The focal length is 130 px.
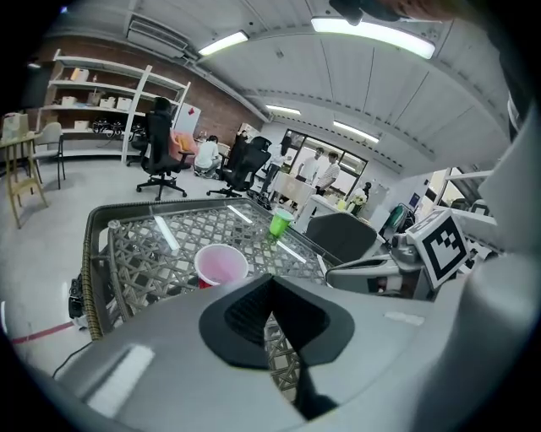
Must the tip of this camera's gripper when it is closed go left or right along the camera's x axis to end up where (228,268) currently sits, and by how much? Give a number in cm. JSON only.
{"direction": "left", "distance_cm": 7.8}

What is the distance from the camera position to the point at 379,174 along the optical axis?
3552mm

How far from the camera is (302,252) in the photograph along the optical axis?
1.465 ft

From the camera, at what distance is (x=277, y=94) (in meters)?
2.979

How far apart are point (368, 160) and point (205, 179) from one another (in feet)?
16.936

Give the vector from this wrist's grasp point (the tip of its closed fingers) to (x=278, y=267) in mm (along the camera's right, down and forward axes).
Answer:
(16, 97, 228)

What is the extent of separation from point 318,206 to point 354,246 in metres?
0.576

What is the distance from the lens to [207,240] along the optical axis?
311 mm

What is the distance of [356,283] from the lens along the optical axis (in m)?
0.131

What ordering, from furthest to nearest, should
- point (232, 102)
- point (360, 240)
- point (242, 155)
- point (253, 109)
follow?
point (253, 109)
point (232, 102)
point (242, 155)
point (360, 240)

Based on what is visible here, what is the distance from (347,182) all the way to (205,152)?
4.665 m

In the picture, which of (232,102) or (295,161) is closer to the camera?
(232,102)

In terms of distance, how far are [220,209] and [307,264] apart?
14.70 inches

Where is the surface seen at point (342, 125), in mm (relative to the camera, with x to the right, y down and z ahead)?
(1844, -2237, 2603)

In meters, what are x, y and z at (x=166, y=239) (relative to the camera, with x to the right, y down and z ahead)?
(-0.243, 0.062, 0.251)

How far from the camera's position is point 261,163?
1851 mm

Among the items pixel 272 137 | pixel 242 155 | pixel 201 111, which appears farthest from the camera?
pixel 272 137

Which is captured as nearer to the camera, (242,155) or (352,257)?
(352,257)

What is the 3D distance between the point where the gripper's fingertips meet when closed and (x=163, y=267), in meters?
0.231

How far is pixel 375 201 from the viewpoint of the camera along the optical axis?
352.5 cm

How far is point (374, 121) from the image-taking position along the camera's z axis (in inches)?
80.36

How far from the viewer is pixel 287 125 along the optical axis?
480.8 centimetres

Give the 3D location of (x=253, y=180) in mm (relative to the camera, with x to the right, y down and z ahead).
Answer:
(-274, -540, 2032)

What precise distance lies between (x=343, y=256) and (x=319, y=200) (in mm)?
590

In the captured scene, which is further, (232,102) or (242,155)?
(232,102)

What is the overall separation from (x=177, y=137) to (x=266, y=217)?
3247mm

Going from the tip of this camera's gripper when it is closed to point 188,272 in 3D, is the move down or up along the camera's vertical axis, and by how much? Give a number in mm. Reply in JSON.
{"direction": "down", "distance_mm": 62}
